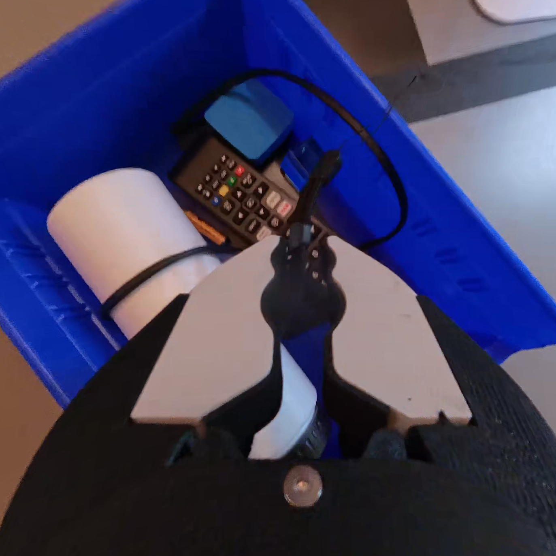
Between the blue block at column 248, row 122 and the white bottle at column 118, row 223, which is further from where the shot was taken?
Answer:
blue block
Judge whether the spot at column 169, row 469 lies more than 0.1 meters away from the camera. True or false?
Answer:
False.
